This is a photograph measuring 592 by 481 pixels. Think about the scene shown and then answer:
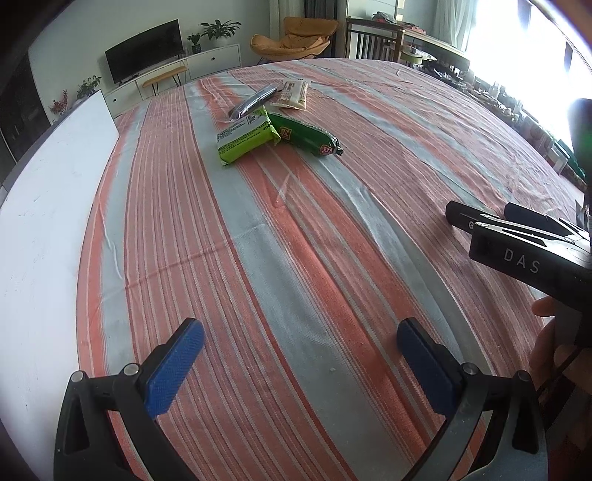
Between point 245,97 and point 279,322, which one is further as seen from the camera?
point 245,97

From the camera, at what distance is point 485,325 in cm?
10.5

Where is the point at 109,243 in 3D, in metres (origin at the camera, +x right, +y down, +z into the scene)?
(-0.157, -0.008, 0.140)

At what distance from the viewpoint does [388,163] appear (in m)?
0.182

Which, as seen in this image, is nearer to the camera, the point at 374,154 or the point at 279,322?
the point at 279,322

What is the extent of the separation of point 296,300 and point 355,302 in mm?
31

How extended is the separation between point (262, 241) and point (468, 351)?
144 millimetres

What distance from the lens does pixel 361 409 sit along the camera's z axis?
3.48 inches

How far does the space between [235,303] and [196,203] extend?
0.290 ft

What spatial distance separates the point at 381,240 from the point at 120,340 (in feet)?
0.590

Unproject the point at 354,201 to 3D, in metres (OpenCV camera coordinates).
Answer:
(0.039, -0.037, 0.155)

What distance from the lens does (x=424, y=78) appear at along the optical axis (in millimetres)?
421

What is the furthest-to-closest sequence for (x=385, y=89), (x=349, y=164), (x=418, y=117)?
(x=385, y=89), (x=418, y=117), (x=349, y=164)

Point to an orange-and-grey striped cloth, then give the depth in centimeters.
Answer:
(296,259), 13.2 centimeters

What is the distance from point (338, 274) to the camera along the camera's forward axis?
12.7 centimetres

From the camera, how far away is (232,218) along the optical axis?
14.9 centimetres

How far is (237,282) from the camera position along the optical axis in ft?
0.408

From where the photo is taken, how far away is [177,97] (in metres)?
0.315
